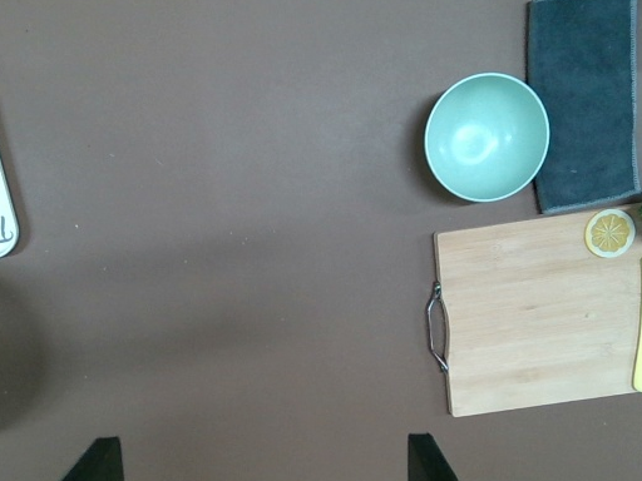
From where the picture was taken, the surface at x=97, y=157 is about 22.0 inches away.
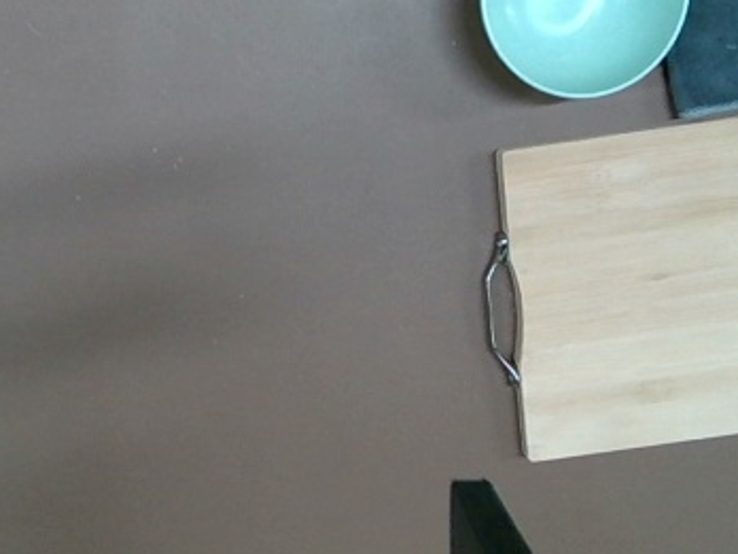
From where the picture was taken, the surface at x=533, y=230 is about 23.7 inches away.
